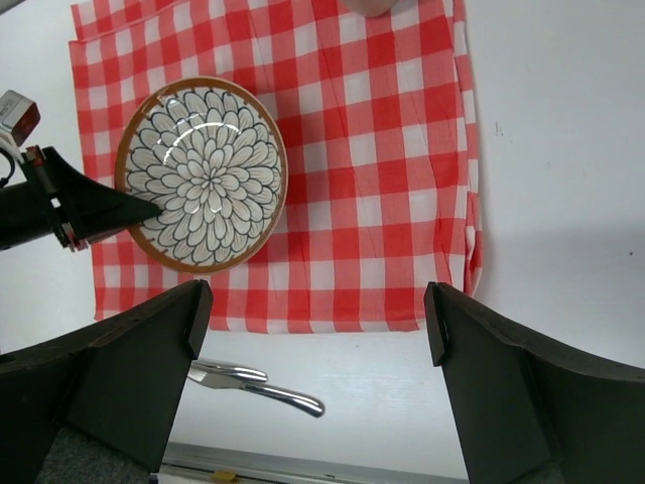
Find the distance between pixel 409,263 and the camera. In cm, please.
It's roughly 39.2 cm from the lens.
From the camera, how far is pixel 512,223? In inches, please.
The camera is 14.1 in from pixel 512,223.
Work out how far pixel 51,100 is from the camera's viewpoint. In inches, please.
The depth is 24.0 in.
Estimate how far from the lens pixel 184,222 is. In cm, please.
Roughly 44.5 cm from the viewpoint.
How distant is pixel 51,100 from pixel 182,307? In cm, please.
Just about 65.9 cm.
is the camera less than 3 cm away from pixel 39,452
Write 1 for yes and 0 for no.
0
